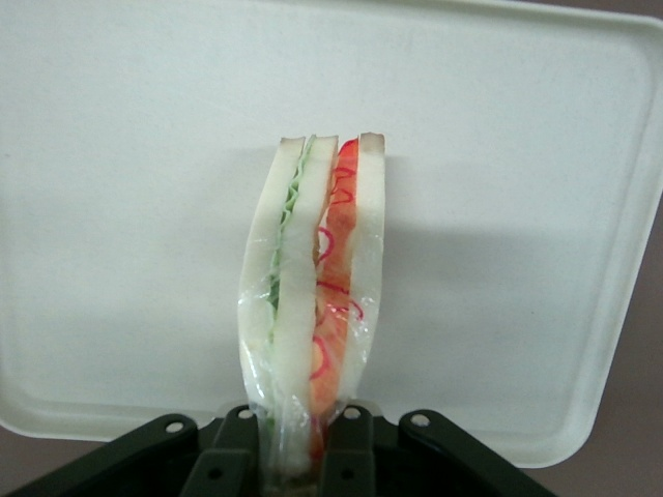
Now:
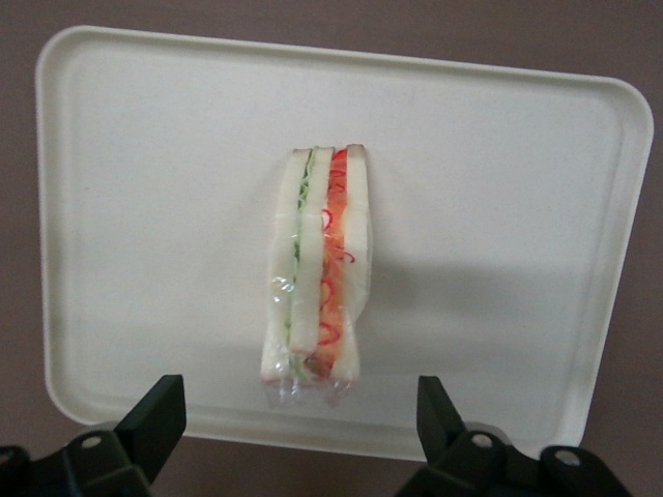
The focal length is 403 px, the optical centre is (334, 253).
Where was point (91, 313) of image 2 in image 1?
[27, 306]
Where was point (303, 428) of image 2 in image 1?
hidden
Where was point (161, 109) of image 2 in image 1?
[96, 53]
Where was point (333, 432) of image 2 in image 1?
hidden
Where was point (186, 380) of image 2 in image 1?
[148, 380]
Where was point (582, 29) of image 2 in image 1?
out of view
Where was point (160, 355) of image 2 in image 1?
[114, 353]
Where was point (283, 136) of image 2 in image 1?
[252, 89]
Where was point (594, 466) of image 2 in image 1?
on the gripper
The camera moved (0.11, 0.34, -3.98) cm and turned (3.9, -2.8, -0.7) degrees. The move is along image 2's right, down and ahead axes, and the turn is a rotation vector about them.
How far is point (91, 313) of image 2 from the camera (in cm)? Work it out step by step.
Same point in image 1: (27, 306)
Lens distortion: small
Corrected for the turn = (27, 306) rotated by (-3.9, 2.8, 0.7) degrees = (53, 328)
Shift in x = 53 − 91 = -38 px
Pixels from centre = 53 − 334 = -281 px
Depth = (focal length × move right − pixels from centre × move ahead) / shift = (403 × 0.11 − (-281) × (-3.98)) / (-38) = (44.33 − 1118.38) / (-38) = -1074.05 / (-38) = 28.3 cm
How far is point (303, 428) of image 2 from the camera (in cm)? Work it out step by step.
Same point in image 1: hidden, so can't triangulate
Depth ≈ 29.0 cm
